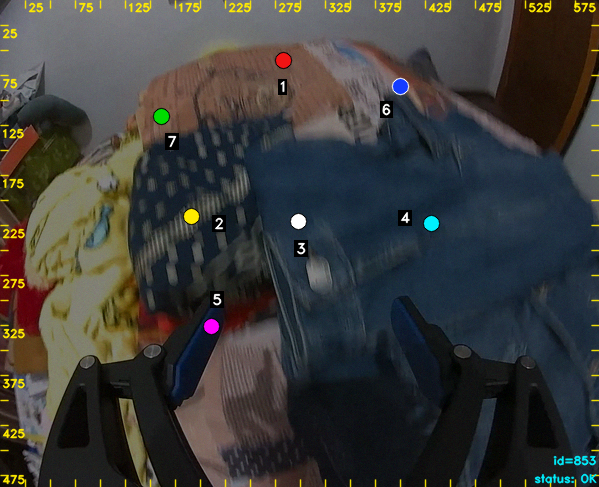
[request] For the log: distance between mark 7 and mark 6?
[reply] 506 mm
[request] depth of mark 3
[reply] 201 mm
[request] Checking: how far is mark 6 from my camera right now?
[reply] 459 mm
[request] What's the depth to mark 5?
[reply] 95 mm
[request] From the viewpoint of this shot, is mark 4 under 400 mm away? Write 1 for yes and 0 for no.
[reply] 1
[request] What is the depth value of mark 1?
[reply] 514 mm
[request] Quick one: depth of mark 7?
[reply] 369 mm
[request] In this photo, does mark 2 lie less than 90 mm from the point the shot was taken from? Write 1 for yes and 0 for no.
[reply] 0
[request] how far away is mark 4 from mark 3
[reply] 122 mm
